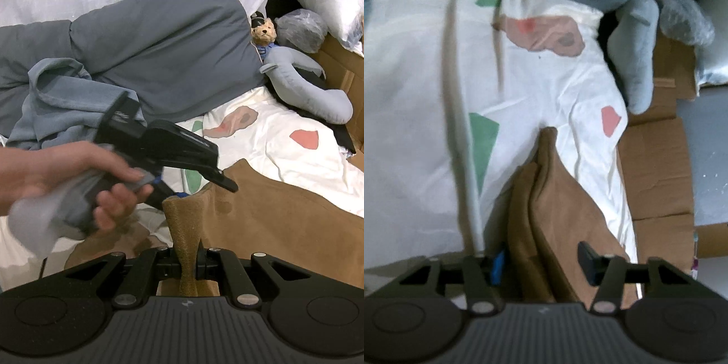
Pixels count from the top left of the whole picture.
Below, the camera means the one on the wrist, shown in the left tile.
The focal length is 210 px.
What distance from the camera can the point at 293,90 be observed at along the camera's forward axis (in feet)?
1.46

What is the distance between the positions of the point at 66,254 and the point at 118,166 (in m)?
0.19

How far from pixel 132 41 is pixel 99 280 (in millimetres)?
544

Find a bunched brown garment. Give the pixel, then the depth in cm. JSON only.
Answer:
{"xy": [288, 213], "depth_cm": 29.8}

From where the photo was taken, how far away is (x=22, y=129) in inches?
14.61

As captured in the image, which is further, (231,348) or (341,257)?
(341,257)

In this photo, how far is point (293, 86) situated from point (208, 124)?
0.835ft

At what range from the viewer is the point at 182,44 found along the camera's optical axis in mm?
454

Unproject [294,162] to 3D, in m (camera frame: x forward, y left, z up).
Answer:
(0.385, -0.233, 0.043)

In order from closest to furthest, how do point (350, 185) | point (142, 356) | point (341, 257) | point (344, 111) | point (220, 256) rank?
point (142, 356)
point (220, 256)
point (341, 257)
point (350, 185)
point (344, 111)

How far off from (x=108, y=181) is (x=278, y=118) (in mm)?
427

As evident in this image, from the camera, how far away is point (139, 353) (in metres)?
0.03

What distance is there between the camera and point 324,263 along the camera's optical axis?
0.727 ft

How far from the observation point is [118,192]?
20.3cm

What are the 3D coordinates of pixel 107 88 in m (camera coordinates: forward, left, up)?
(0.427, 0.174, 0.217)

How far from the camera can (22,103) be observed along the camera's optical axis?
379 mm

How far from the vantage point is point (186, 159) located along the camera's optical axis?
24.3cm

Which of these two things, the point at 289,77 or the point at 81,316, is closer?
the point at 81,316
